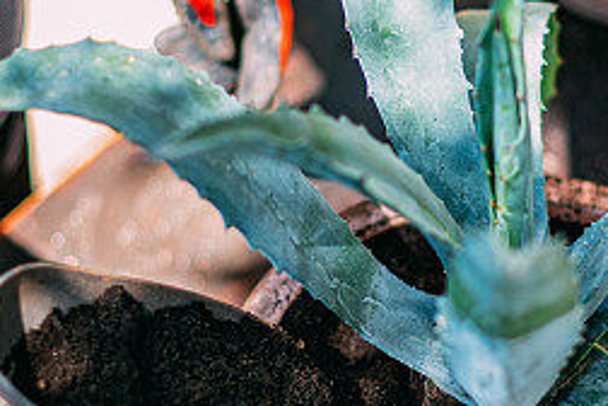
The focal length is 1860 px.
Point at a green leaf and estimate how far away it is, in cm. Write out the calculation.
Pixel: (223, 182)
Edge pixels: (10, 56), (449, 380)
Span in the image = √((449 - 10)² + (380 - 56)²) = 546 px
True span ≈ 22.4 cm
Distance = focal length · true span / span in the image = 1860 · 22.4 / 546 = 76.3 cm
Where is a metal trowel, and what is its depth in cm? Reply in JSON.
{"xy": [76, 291], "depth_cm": 92.2}
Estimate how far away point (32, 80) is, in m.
0.730
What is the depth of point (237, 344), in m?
0.886
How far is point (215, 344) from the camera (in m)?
0.889
